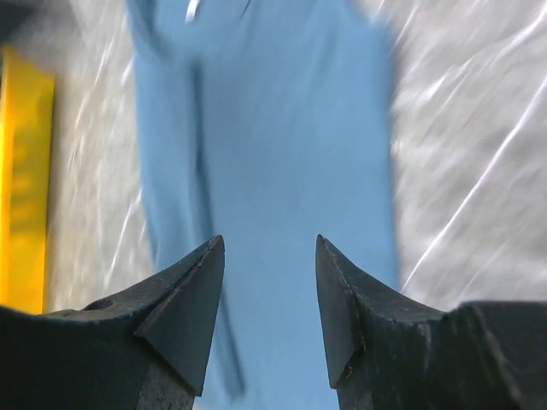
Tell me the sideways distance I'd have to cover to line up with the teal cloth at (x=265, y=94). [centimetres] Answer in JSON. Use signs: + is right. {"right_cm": -1.0}
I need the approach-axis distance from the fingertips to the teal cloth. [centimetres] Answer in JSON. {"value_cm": 18.4}
